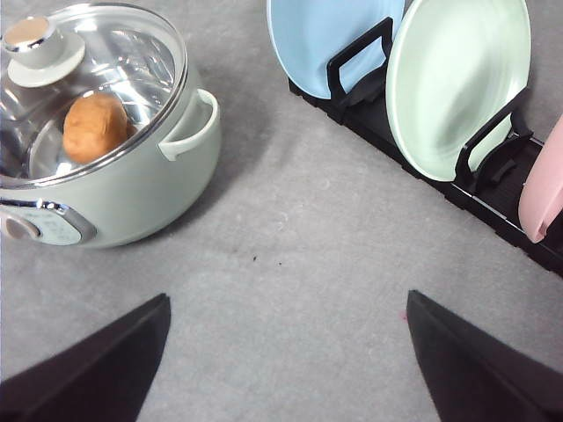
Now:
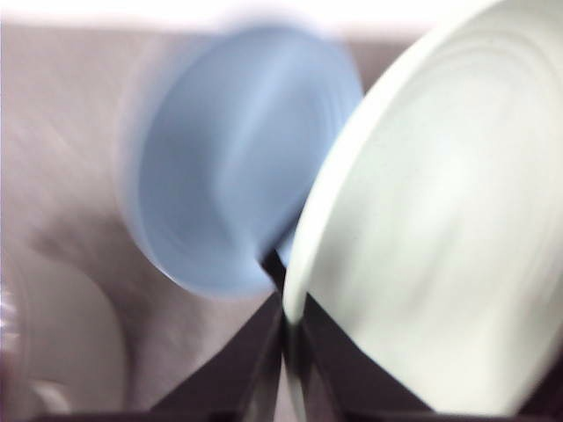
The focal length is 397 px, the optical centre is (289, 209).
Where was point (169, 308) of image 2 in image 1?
[246, 120]
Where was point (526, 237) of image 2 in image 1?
[502, 0]
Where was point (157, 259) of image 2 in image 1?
[272, 38]
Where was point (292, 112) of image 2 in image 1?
out of view
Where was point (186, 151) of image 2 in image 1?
out of view
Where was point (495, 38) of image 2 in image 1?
out of view
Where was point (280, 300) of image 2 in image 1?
on the gripper
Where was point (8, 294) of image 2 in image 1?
[178, 41]
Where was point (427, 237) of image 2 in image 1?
out of view
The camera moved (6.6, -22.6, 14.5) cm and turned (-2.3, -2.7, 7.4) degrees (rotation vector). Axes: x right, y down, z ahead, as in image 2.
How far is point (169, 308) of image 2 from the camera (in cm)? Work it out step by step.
In image 1: (246, 120)
Lens distortion: small
Corrected for the turn = (246, 120) rotated by (2.3, 2.7, -7.4) degrees = (252, 109)
Parallax in y = 109 − 308 = -199 px
Pixels from centre = 109 − 209 = -100 px
Depth = (focal length × move down − pixels from centre × move ahead) ÷ parallax = (397 × (-22.6) − (-100) × 14.5) ÷ (-199) = (-8972.2 − (-1450)) ÷ (-199) = -7522.2 ÷ (-199) = 37.8 cm
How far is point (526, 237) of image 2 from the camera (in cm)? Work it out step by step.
In image 1: (502, 0)
Lens distortion: small
Corrected for the turn = (502, 0) rotated by (2.3, 2.7, -7.4) degrees = (501, -55)
Parallax in y = -55 − 237 = -292 px
Pixels from centre = -55 − 209 = -264 px
Depth = (focal length × move down − pixels from centre × move ahead) ÷ parallax = (397 × (-22.6) − (-264) × 14.5) ÷ (-292) = (-8972.2 − (-3828)) ÷ (-292) = -5144.2 ÷ (-292) = 17.6 cm
